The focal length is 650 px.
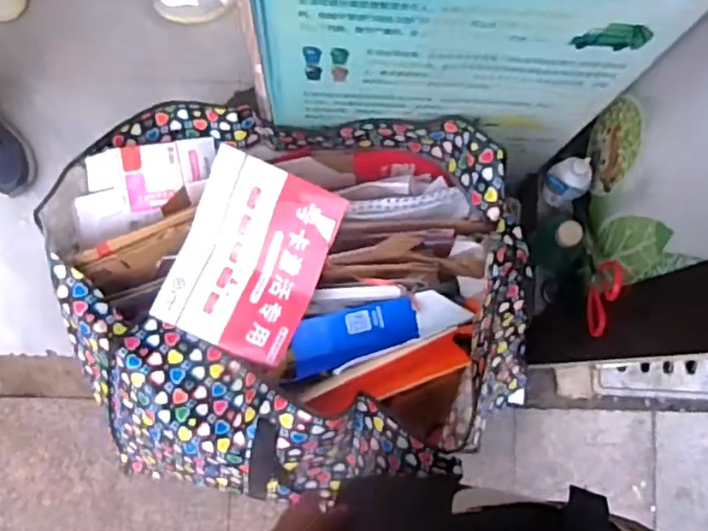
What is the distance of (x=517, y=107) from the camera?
0.96 metres

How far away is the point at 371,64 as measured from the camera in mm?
842

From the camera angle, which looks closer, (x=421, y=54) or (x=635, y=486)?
(x=421, y=54)

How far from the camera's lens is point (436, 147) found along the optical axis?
1067 mm

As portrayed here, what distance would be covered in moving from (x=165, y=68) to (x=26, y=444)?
822 mm

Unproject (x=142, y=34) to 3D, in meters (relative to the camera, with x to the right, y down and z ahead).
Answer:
(-0.446, -0.475, 1.425)

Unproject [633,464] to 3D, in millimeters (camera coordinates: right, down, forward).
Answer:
(583, 421, 1320)

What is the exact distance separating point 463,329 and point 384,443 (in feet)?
0.70

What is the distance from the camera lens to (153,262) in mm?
1023

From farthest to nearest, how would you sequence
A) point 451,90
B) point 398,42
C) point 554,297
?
point 554,297 > point 451,90 > point 398,42

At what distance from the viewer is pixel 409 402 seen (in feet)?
3.27

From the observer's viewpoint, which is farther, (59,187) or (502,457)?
(502,457)

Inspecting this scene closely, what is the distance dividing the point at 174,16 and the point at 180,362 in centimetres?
81.9

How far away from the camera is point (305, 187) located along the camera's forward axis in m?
0.95

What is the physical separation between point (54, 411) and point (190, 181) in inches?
23.34

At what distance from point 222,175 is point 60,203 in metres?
0.25

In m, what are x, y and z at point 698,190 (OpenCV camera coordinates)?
(0.420, -0.087, 0.810)

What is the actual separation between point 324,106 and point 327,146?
0.431 feet

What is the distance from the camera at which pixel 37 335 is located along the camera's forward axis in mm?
1305

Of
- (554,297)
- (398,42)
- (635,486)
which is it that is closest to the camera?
(398,42)

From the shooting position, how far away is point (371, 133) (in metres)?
1.06

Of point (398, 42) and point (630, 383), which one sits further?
point (630, 383)

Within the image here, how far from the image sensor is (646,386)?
1.37m
